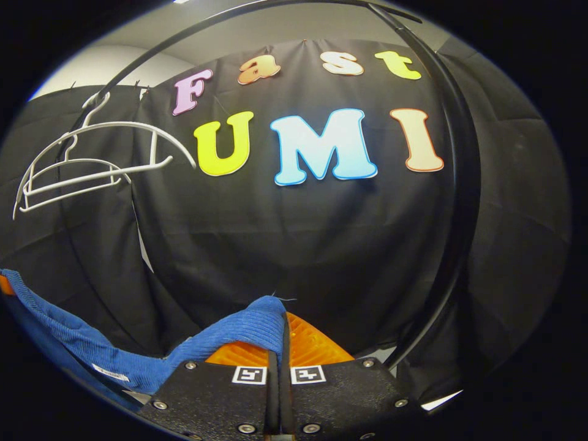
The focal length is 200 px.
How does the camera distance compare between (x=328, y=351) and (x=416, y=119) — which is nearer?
(x=328, y=351)

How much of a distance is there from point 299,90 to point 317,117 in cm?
17.5

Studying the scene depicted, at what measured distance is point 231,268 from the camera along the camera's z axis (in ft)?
2.369

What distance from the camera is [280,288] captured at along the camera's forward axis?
0.685m

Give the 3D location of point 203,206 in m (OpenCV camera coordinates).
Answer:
(-0.359, -0.067, 0.722)

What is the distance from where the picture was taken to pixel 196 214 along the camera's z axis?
2.402ft

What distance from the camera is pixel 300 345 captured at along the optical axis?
89mm

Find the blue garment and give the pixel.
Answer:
(69, 343)

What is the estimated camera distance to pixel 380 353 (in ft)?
2.302

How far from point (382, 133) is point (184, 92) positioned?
38.93 inches

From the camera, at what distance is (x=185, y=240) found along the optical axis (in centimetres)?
75.9

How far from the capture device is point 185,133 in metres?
0.720

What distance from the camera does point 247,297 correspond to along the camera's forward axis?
0.734 m

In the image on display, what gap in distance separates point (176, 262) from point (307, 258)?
63.0 cm

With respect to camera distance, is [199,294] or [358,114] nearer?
[358,114]

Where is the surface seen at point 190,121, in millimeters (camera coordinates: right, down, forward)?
(-473, -534, 712)

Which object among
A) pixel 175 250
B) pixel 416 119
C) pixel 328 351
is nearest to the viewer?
pixel 328 351

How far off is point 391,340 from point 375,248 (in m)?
0.606
